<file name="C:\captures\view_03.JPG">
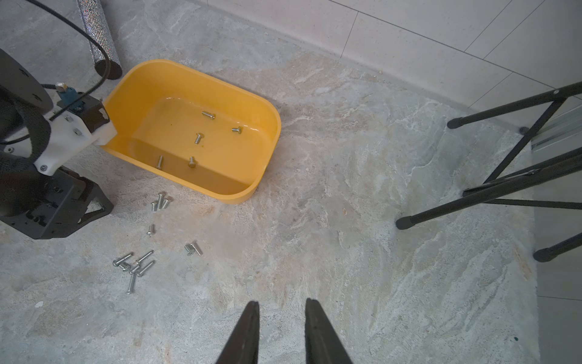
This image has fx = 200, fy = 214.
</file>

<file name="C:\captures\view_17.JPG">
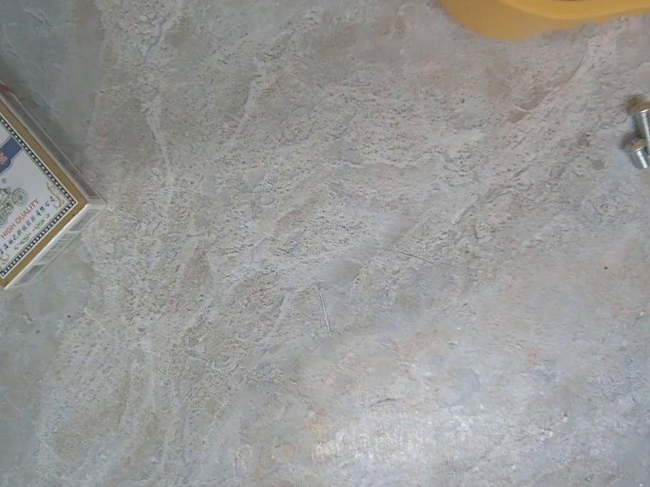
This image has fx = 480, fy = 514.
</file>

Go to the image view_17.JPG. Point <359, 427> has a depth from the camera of 24.4 cm.
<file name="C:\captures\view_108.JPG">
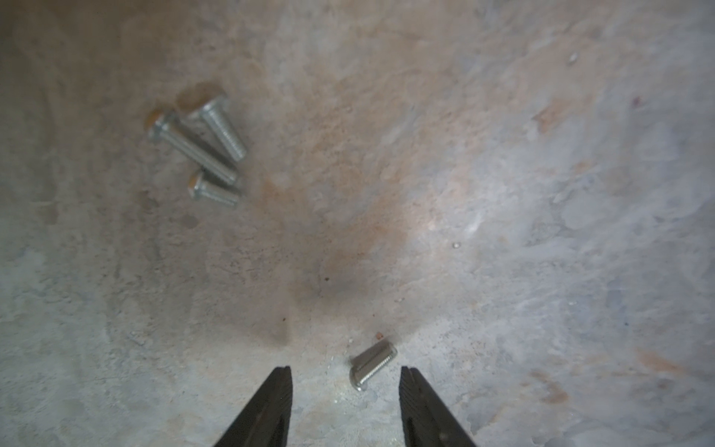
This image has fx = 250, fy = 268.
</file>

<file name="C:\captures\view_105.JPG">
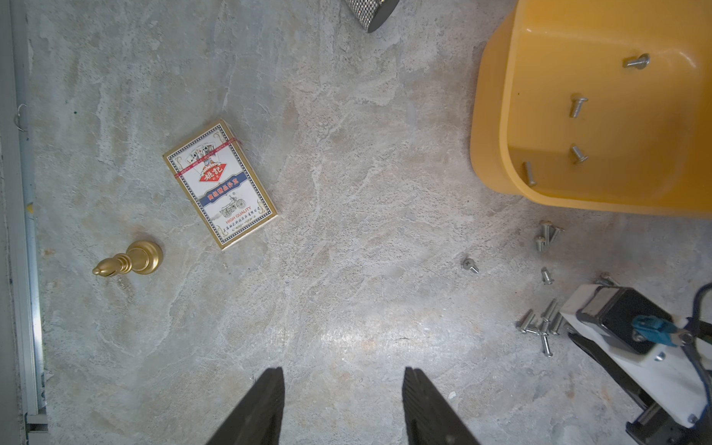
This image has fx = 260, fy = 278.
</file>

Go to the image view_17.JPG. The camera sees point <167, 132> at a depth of 23.1 cm.
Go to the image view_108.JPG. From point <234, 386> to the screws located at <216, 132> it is 10.4 cm.
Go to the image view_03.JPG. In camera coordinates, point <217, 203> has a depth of 33.0 cm.
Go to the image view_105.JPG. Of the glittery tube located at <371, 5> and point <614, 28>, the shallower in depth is the glittery tube located at <371, 5>.
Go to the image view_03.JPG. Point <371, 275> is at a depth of 31.8 cm.
